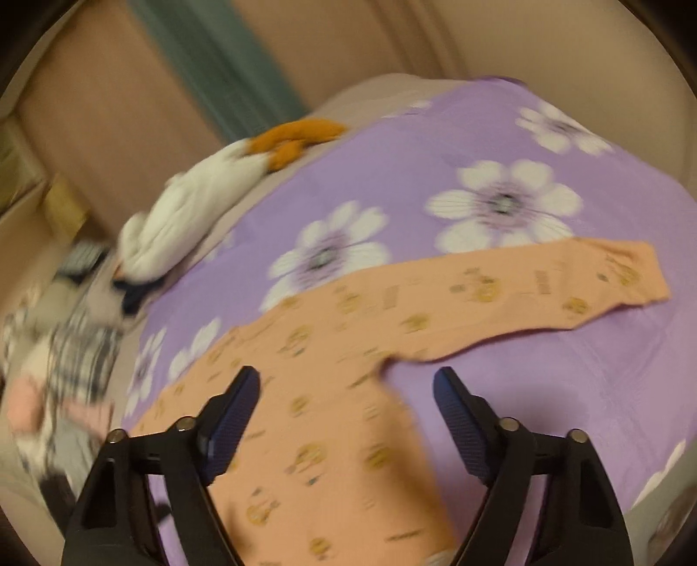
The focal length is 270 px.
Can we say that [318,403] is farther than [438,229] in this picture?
No

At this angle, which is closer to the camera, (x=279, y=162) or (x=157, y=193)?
(x=279, y=162)

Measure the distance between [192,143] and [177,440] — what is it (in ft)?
4.892

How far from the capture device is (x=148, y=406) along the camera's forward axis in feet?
1.450

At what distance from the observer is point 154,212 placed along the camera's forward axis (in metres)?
0.604

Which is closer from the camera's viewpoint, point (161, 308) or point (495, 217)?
point (495, 217)

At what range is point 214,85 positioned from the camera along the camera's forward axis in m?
0.852

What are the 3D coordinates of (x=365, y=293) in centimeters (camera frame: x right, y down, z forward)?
(2.1, -0.8, 32.9)

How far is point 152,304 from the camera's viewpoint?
74.2 cm

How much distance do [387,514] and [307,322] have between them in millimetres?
248

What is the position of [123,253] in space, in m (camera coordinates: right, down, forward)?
(-0.661, -0.136, 0.580)

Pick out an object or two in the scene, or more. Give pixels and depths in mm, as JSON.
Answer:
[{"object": "shirt", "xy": [330, 418], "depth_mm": 251}]

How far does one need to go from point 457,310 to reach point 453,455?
14.1 centimetres

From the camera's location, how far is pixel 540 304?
209mm

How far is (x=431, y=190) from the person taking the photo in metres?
0.397

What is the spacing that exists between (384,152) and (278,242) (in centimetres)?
28.8

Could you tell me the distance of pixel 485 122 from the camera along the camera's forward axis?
0.418 m

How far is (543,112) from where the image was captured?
0.372 m
